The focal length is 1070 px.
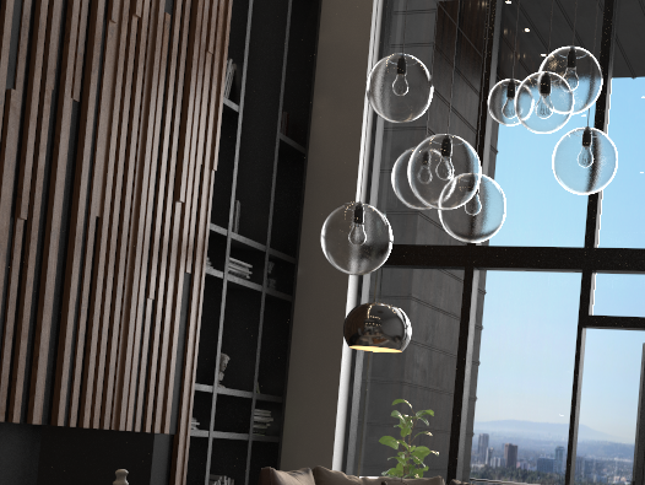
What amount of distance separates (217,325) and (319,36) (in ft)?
8.24

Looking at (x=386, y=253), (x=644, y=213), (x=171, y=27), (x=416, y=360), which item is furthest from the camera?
(x=416, y=360)

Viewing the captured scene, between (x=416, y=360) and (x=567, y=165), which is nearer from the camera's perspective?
(x=567, y=165)

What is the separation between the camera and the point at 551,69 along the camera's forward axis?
3632 mm

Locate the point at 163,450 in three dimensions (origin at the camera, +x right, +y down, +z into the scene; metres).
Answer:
(-0.93, 1.21, 6.31)

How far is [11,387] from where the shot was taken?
5205 millimetres

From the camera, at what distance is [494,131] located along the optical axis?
311 inches

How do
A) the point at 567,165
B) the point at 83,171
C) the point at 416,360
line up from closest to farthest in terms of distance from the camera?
the point at 567,165
the point at 83,171
the point at 416,360

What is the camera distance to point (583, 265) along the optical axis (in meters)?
7.30

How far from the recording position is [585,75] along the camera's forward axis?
3.60 m

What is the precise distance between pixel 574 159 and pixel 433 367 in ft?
13.5

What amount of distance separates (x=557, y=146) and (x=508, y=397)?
3.86 m

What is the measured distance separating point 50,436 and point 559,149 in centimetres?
350

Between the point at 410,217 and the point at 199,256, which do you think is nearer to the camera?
the point at 199,256

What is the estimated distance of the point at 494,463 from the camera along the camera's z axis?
7382 mm

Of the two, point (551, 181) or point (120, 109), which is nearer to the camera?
point (120, 109)

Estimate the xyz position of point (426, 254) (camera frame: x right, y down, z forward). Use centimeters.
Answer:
(75, 9, 783)

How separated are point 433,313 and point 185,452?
2.26m

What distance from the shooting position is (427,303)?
7857 mm

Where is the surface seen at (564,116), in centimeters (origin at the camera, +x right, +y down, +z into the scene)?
(75, -39, 336)

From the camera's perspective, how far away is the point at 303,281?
803 cm

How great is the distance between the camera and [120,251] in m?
5.93

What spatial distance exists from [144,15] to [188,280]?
1.48 meters
